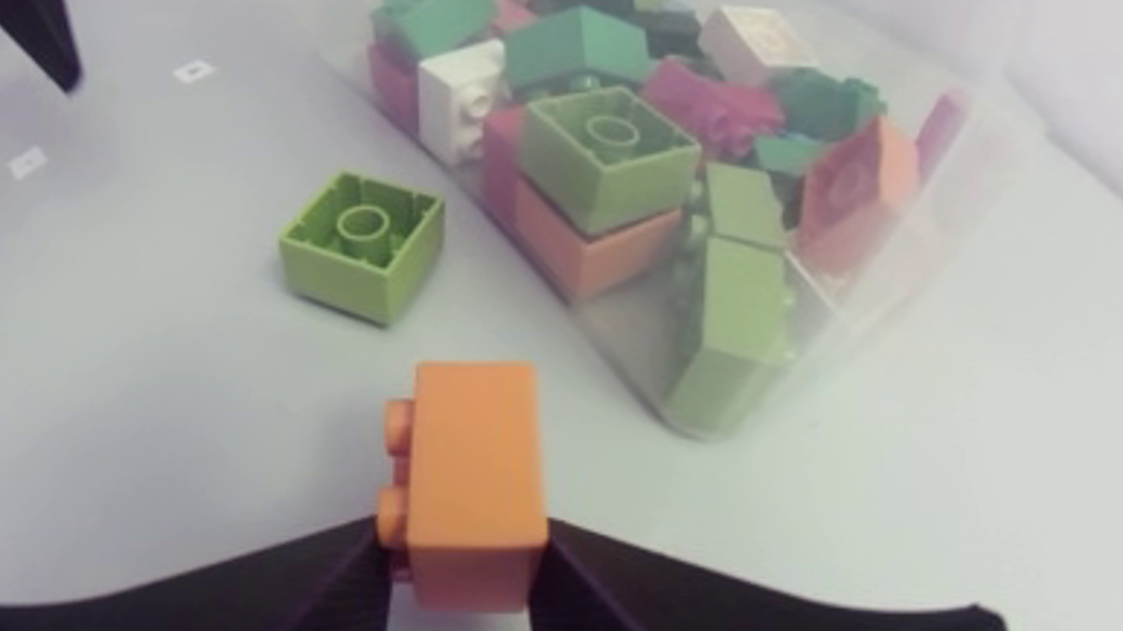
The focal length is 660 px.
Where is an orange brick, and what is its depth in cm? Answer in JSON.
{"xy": [478, 475], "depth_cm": 9.1}
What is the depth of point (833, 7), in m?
0.074
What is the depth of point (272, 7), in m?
0.303
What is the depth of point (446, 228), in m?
0.196
